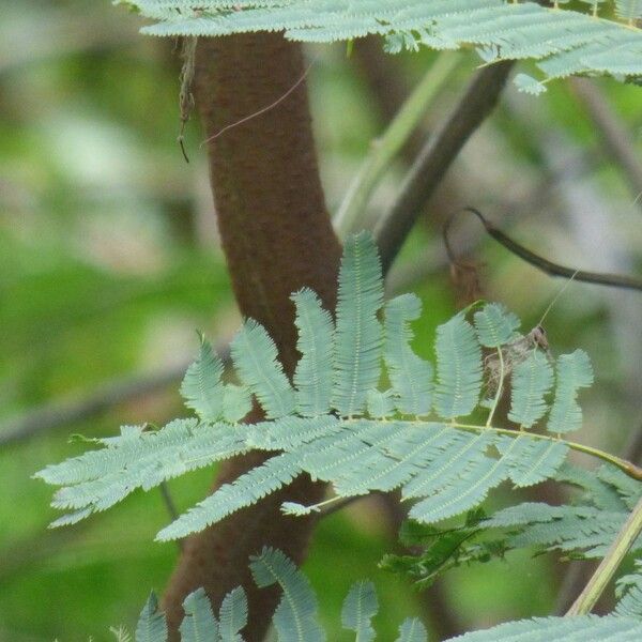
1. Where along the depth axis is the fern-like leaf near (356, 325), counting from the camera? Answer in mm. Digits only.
543
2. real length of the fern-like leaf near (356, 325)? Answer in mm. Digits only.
53
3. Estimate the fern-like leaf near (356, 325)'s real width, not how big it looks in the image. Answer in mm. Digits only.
13
